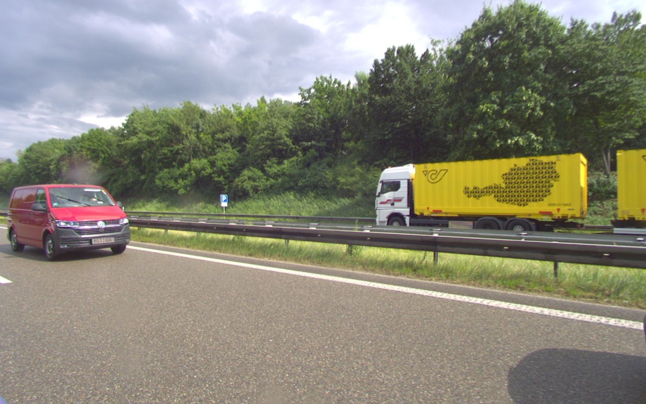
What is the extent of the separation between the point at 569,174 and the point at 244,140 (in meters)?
49.2

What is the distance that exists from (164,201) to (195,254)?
54.4m

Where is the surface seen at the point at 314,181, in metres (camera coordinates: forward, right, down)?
(43.70, -1.01, -2.17)

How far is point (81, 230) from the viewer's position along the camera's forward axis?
407 inches

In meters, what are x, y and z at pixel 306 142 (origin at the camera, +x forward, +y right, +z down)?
(53.31, -2.21, -7.87)

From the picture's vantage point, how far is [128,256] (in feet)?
33.9

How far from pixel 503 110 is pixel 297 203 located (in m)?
22.7

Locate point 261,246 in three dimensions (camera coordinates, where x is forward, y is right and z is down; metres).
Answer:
(10.15, -1.59, 1.13)

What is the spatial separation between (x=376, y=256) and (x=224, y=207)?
37.7 m

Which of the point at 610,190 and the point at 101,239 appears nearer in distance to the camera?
the point at 101,239

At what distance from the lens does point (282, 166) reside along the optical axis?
163ft

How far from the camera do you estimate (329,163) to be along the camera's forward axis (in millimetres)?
48111

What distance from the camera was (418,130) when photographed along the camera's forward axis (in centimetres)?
4225

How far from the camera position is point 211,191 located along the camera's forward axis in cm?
5585

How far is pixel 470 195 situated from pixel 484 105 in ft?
35.3

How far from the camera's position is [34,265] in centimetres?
871

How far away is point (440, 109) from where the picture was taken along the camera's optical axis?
112ft

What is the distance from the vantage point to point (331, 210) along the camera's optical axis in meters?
39.1

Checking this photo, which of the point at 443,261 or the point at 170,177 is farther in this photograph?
the point at 170,177

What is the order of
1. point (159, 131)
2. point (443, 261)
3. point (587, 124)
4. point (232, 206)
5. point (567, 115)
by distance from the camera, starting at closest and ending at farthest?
1. point (443, 261)
2. point (567, 115)
3. point (587, 124)
4. point (232, 206)
5. point (159, 131)

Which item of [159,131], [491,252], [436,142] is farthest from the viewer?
[159,131]

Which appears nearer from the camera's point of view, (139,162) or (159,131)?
(159,131)

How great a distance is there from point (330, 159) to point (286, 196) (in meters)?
7.24
